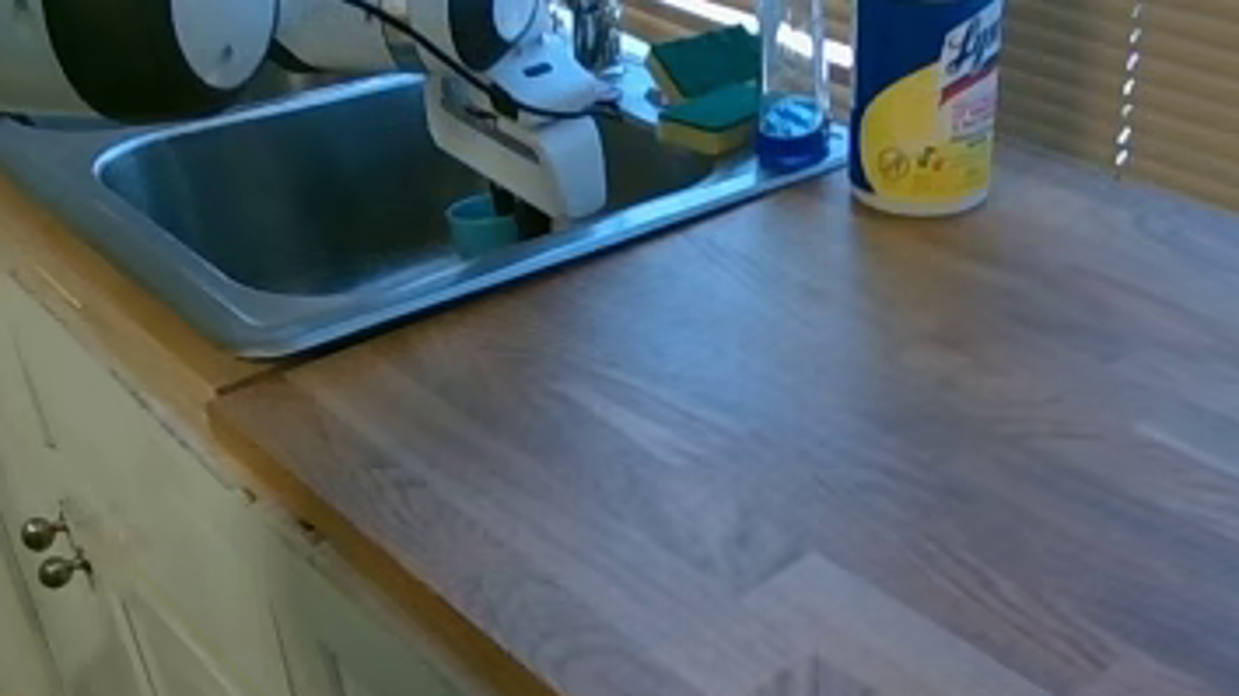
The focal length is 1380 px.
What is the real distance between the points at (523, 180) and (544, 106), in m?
0.09
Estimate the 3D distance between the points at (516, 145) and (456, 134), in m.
0.09
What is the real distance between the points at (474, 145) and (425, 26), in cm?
21.1
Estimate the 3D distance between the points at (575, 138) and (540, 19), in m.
0.09
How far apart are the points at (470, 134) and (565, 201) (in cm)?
12.9
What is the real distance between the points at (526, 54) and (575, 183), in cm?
9.7
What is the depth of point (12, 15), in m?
0.48
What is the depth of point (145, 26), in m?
0.48
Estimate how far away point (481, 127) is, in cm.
105.5
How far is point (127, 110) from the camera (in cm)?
51.5
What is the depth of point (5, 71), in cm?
50.1
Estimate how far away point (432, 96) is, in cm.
109.0
